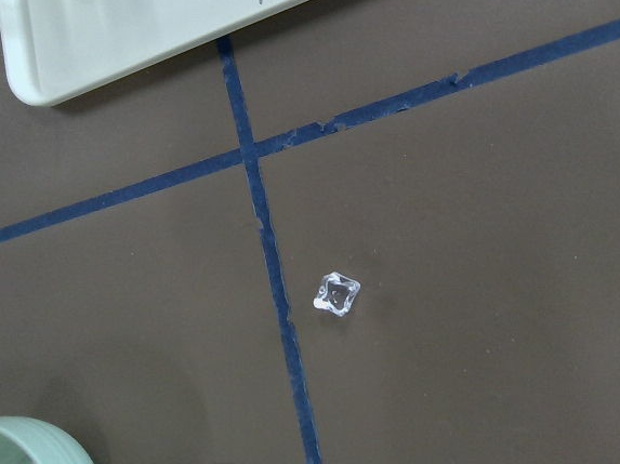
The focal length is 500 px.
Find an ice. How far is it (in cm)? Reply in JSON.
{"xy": [338, 291], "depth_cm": 28.8}
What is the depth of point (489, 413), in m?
0.261
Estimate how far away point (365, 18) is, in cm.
29.4
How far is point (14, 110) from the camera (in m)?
0.373
